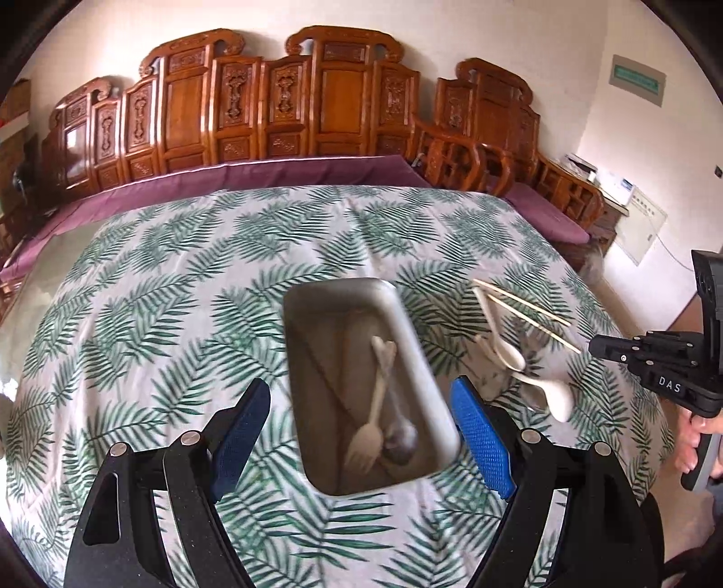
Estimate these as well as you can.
Give the depth of point (470, 230) relative to the camera. [millimeters]
532mm.
Who's farther from the camera here, point (156, 392) or point (429, 277)?
Point (429, 277).
Estimate the extra distance from the camera to point (380, 135) compared with point (577, 427). [millimeters]
826mm.
ok so point (415, 378) and point (422, 481), which one is further away from the camera in this shot
Point (415, 378).
